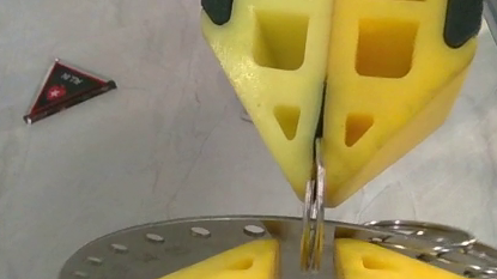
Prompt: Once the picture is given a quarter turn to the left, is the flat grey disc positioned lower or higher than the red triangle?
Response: Higher.

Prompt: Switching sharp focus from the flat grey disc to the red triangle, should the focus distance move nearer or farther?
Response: Farther.

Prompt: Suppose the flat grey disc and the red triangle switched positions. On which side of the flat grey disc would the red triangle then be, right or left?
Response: Right.

